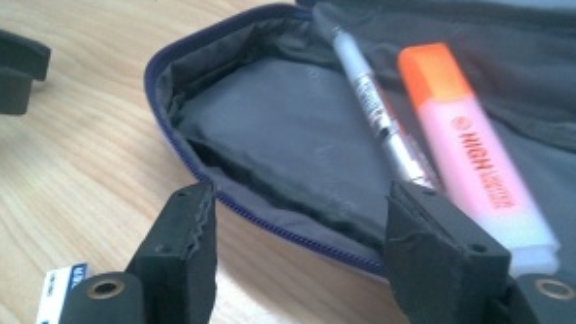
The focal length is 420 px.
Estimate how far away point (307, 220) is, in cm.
15.6
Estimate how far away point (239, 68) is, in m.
0.247
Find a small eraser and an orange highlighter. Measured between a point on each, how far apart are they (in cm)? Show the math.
Small eraser: pixel (63, 278), depth ~ 16.7 cm
Orange highlighter: pixel (485, 187), depth ~ 15.0 cm
Gap across the image ~ 16.3 cm
Depth gap = 16.7 - 15.0 = 1.7 cm
Total distance = sqrt(gap across the image**2 + depth gap**2) = sqrt(16.3**2 + 1.7**2) = 16.4 cm
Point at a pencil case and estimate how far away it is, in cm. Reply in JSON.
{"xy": [565, 51], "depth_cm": 18.0}
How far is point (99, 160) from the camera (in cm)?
23.0
